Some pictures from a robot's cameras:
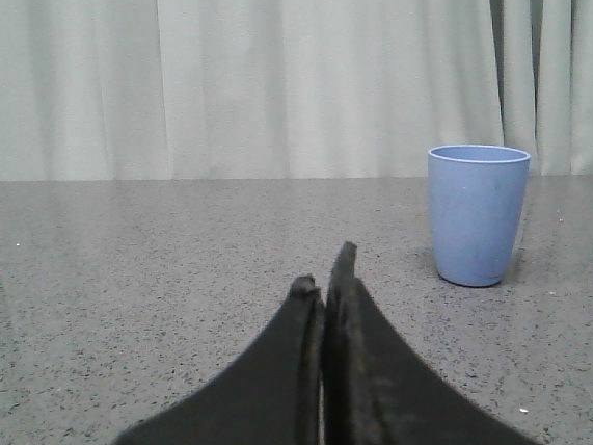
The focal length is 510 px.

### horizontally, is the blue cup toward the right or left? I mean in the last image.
Right.

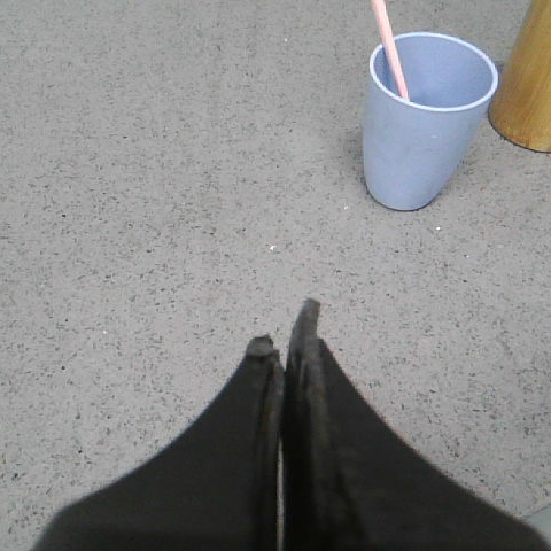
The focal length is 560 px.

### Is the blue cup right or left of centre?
Right.

